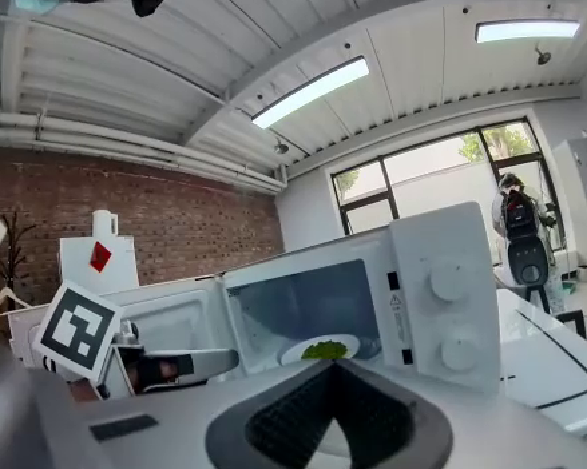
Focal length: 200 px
> The control panel at (444, 302) vs the surface at (273, 210): is the first one nearer the camera? (yes/no)
yes
> The surface at (399, 75) vs the surface at (443, 267): is the first one nearer the camera? (yes/no)
no
> The surface at (261, 80) vs the surface at (309, 119): is the first one nearer the camera? (yes/no)
yes
> The surface at (492, 170) vs the surface at (487, 373): is the first one nearer the camera? (yes/no)
no
